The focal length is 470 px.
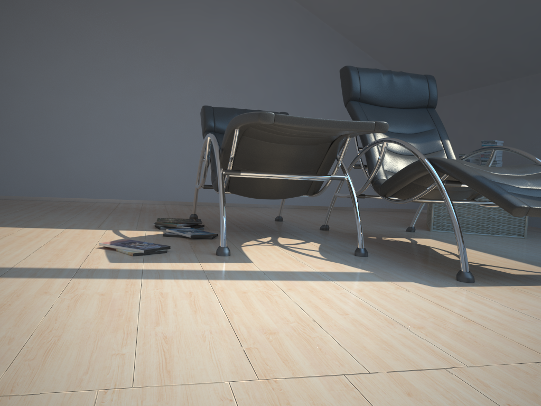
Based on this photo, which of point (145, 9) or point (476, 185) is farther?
point (145, 9)

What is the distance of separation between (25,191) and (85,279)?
394cm

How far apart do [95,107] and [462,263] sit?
14.5 feet

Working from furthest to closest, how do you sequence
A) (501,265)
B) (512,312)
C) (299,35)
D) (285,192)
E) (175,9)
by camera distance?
(299,35), (175,9), (285,192), (501,265), (512,312)

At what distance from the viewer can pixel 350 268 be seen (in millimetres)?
2186

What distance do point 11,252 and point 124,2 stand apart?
155 inches

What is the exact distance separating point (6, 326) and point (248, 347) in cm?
63

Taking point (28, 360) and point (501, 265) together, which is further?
point (501, 265)

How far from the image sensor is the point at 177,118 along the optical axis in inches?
214

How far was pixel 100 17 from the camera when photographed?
5160 millimetres

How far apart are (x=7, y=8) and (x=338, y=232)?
422 cm

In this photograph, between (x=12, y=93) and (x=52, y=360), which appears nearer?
(x=52, y=360)

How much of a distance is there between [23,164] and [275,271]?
413cm

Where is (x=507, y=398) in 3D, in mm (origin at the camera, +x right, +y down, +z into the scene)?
(474, 391, 935)

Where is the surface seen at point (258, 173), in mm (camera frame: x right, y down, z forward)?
(-67, -165, 2629)

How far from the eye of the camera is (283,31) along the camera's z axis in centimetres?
568

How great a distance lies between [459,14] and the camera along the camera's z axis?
428 cm

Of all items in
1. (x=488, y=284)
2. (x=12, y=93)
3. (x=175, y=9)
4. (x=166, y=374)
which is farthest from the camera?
(x=175, y=9)

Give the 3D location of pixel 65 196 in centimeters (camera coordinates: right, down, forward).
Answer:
(-228, -7, 521)

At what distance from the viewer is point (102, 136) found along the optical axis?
5254 mm

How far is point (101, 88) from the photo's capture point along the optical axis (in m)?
5.22

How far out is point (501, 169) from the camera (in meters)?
2.37

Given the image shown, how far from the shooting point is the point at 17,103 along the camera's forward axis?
198 inches
